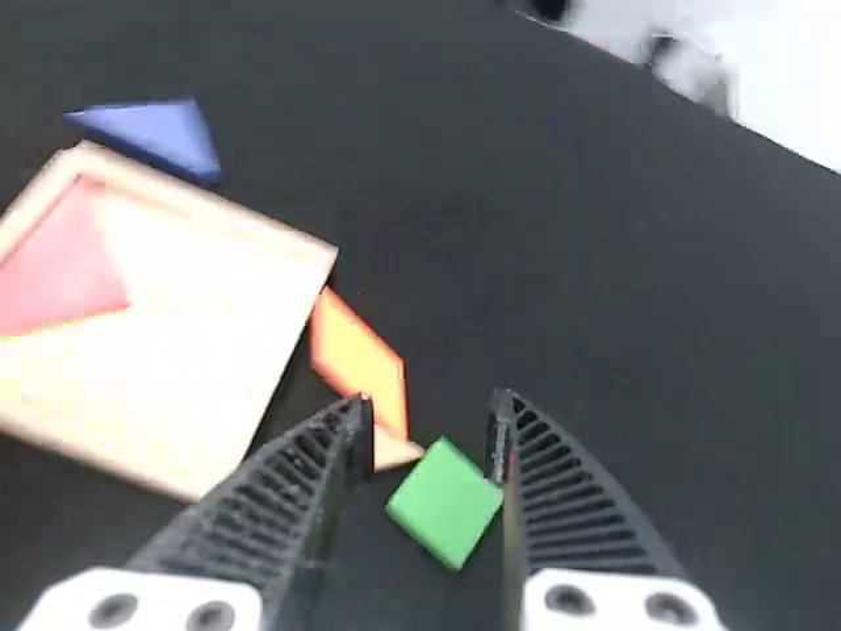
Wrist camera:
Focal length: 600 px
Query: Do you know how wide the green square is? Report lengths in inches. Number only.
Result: 1.5
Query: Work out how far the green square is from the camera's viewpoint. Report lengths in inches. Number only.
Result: 9.2
